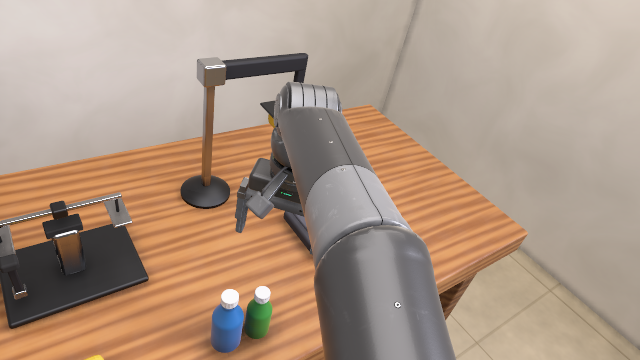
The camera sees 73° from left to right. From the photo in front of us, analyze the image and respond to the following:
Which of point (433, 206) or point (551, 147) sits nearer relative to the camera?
point (433, 206)

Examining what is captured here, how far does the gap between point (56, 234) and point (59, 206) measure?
56mm

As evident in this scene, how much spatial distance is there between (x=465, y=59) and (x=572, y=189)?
86.9 cm

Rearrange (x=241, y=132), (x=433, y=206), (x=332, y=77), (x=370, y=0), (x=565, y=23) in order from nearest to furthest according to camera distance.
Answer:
1. (x=433, y=206)
2. (x=241, y=132)
3. (x=565, y=23)
4. (x=370, y=0)
5. (x=332, y=77)

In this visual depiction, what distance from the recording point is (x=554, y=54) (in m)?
1.991

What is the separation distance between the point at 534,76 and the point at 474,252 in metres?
1.328

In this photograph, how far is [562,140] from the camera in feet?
6.740

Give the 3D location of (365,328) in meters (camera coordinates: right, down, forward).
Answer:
(0.026, 0.086, 0.253)

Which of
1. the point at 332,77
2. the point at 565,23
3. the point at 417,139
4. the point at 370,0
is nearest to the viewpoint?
the point at 565,23

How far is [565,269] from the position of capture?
7.202ft

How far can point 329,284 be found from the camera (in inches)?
11.17

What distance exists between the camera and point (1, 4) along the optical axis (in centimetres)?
144.4

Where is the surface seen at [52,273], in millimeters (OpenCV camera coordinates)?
(-521, 182, 846)

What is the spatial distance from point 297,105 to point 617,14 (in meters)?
1.851

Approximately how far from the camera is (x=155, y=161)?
1177 mm

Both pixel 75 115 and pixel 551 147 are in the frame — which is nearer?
pixel 75 115

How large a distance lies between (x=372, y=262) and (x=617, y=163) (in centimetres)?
204.9

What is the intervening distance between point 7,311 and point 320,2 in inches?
73.58

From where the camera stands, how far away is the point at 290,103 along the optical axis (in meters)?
0.504

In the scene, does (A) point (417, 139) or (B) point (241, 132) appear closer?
(B) point (241, 132)

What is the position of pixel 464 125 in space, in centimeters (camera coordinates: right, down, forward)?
(82.6, -31.1, 248.2)

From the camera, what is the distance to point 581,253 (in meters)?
2.109

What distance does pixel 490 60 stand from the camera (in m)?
2.256
